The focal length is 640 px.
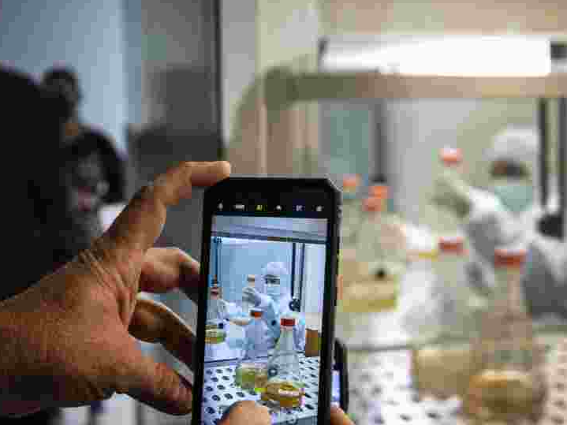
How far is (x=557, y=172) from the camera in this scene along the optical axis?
1212 millimetres

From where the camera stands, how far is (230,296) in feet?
1.28

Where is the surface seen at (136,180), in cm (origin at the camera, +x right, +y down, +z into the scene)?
(-24, -5, 105)

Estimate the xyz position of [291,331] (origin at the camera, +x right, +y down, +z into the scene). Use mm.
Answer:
(4, 69, 372)

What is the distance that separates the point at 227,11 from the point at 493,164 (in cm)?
76

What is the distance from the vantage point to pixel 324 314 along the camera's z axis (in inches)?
14.2

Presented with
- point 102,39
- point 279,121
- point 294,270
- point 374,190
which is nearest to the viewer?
point 294,270

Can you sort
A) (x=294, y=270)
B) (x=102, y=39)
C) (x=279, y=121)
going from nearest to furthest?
(x=294, y=270), (x=279, y=121), (x=102, y=39)

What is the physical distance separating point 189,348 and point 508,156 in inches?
36.0

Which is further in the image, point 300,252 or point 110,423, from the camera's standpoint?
point 110,423

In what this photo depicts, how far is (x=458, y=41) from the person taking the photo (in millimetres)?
739

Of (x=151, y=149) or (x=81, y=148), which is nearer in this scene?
(x=151, y=149)

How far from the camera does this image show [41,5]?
1.22 meters

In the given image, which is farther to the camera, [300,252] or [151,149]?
[151,149]

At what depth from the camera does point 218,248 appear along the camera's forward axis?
395 millimetres

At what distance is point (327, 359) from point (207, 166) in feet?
0.45

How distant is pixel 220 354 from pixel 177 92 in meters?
0.48

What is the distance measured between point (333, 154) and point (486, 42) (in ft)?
1.59

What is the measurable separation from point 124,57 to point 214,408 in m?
1.01

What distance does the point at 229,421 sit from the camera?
0.36 metres

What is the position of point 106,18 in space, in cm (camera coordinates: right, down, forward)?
(-35, -38, 124)

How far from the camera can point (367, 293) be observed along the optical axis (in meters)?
0.87

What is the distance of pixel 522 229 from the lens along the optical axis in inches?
40.8
